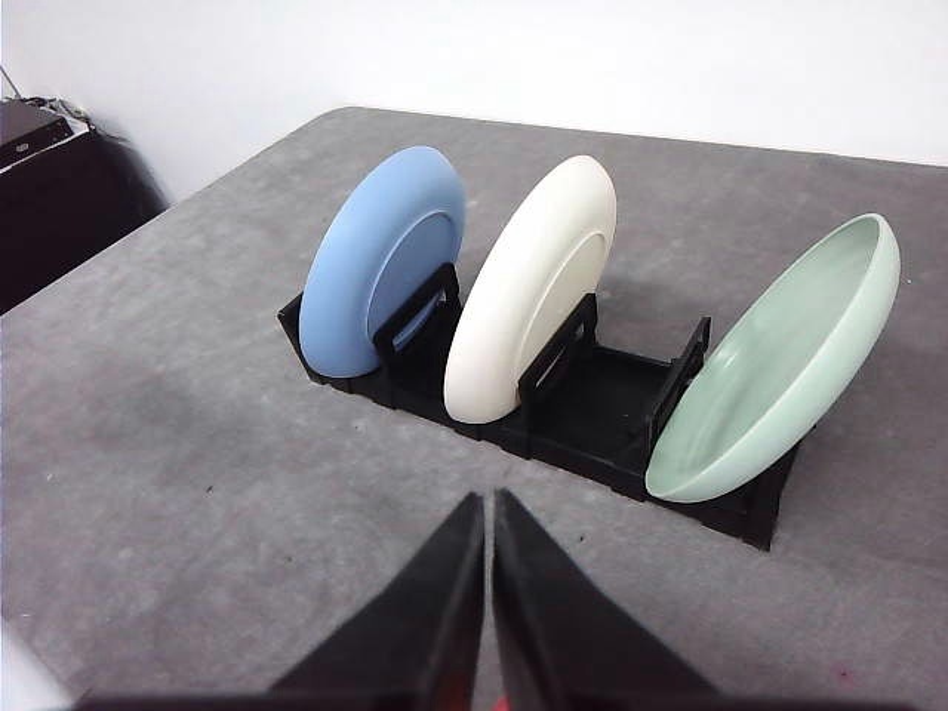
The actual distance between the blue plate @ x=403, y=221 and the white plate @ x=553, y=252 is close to five inches.
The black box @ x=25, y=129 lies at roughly sixty-one inches from the camera.
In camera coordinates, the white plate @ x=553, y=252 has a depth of sixteen inches.
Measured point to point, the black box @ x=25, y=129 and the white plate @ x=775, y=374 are seventy inches apart.
